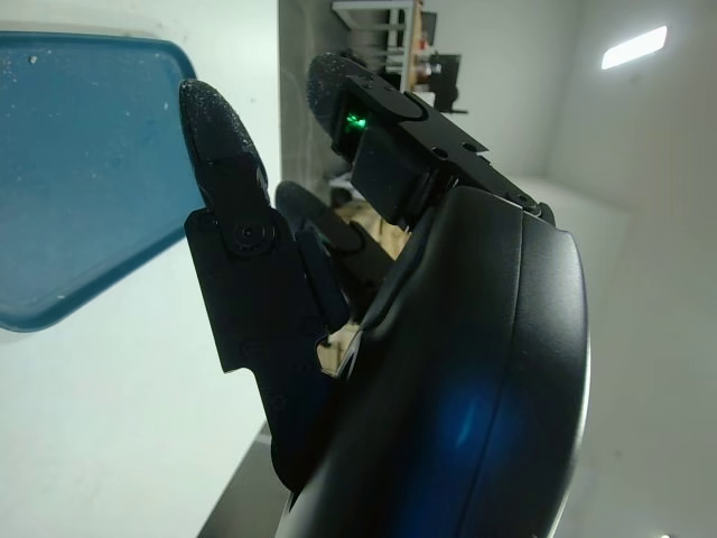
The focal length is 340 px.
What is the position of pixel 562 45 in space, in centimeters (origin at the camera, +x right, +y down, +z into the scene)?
(239.6, -240.8, 366.5)

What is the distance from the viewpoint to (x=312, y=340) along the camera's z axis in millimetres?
76

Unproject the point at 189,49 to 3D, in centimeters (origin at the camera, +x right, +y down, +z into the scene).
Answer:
(-15.5, -21.2, 33.2)

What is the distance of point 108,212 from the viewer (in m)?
0.265

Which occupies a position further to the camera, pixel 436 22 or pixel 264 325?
pixel 436 22

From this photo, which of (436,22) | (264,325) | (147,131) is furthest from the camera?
(436,22)

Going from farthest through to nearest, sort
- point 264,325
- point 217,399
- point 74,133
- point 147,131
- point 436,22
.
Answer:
point 436,22, point 217,399, point 147,131, point 74,133, point 264,325

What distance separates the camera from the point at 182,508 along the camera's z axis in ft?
1.344

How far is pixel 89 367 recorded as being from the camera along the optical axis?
268 mm

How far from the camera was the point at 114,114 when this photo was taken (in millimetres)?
259

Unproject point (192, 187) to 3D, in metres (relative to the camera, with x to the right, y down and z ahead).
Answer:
(-0.163, -0.080, 0.355)

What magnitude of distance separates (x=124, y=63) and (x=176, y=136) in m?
0.073

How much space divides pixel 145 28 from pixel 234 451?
554mm

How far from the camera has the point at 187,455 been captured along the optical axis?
0.409 m

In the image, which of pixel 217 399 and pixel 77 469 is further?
pixel 217 399

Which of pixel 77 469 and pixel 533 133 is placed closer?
pixel 77 469

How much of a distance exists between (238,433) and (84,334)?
346 millimetres

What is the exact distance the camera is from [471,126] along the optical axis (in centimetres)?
385.7

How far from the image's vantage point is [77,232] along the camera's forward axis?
0.796 ft

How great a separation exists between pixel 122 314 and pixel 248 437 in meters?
0.377

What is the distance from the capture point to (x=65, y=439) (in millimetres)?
255

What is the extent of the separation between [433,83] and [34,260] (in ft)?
13.308

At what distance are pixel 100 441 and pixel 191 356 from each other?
4.69 inches
